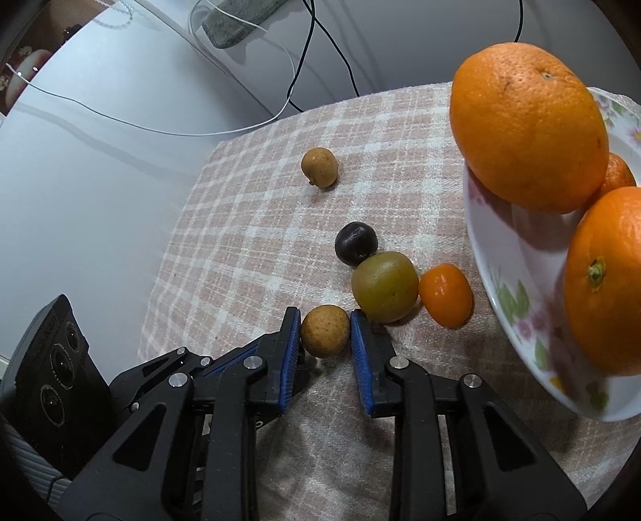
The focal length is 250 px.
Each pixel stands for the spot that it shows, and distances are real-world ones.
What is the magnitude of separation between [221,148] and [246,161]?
109mm

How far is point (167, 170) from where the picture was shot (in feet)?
1.055

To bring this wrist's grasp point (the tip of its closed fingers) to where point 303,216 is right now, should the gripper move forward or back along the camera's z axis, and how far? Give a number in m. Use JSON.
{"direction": "forward", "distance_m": 0.055}

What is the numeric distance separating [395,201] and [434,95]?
4.44 inches

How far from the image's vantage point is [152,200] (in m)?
0.308

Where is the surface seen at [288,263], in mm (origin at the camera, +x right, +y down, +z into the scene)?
(-24, 7, 174)

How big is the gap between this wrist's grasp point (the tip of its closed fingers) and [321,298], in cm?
2.2

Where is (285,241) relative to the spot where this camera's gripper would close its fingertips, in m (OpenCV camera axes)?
(-0.029, -0.046, 0.055)

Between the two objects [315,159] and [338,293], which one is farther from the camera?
[315,159]

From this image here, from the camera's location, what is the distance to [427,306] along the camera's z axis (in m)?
0.100

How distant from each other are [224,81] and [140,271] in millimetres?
381

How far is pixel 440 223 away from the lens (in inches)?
4.95

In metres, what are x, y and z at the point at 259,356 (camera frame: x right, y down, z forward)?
(-0.023, 0.038, 0.084)

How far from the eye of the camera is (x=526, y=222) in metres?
0.084

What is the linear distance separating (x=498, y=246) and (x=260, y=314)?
15.4 centimetres

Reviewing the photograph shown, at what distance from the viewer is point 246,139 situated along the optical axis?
305 millimetres

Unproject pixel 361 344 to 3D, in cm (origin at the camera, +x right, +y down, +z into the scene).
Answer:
(1.6, 3.7, 9.4)

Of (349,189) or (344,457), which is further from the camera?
(349,189)

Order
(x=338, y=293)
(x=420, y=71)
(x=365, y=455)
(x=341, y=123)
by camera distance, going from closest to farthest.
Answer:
(x=365, y=455), (x=338, y=293), (x=341, y=123), (x=420, y=71)

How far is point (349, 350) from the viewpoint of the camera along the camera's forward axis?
4.98 inches

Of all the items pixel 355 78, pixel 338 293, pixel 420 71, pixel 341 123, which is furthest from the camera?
pixel 355 78

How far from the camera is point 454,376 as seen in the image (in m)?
0.093

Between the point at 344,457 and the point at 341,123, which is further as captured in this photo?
the point at 341,123

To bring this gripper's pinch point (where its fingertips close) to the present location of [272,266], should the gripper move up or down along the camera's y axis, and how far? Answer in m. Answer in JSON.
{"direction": "up", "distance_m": 0.027}

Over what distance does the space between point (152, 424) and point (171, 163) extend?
0.392m

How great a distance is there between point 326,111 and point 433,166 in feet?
0.456

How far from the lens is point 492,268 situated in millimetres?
75
